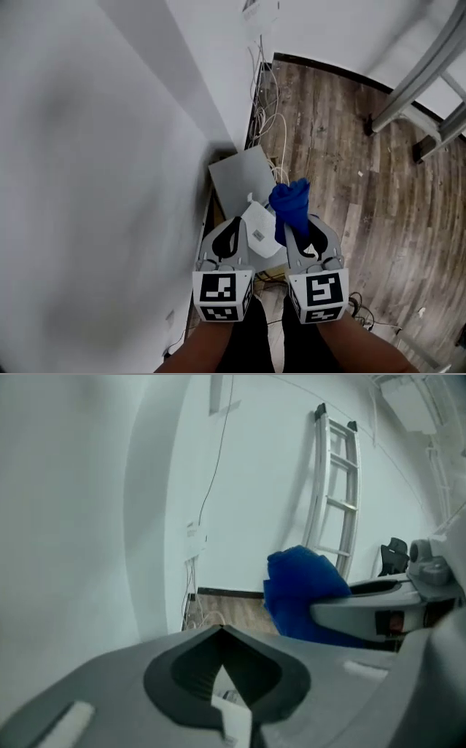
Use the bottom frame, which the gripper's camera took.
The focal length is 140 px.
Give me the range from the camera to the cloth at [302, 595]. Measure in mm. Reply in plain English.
The z-distance from the camera to the cloth at [302, 595] is 131 mm.

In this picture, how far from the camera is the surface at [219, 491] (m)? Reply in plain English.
The estimated depth of the surface at [219, 491] from the camera is 0.940 m.

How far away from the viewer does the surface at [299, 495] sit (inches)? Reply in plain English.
The distance from the camera to the surface at [299, 495] is 41.6 in.

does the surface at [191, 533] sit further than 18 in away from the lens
yes

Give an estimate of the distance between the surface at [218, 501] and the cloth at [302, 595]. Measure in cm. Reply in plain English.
Measured point to point, the surface at [218, 501] and the cloth at [302, 595] are 98.4 cm apart.

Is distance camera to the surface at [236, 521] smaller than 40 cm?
no

